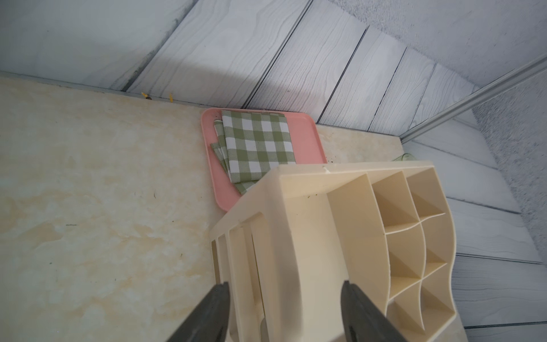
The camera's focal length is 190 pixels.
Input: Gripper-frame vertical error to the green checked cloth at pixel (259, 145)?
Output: Down: 0.041 m.
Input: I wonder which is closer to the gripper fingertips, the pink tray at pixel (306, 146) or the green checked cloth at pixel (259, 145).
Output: The green checked cloth.
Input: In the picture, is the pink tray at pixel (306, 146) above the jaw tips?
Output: Yes.
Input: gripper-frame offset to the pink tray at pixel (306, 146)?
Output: Right: 0.074 m / down: 0.070 m / forward: 0.435 m.
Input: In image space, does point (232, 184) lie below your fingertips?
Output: No.
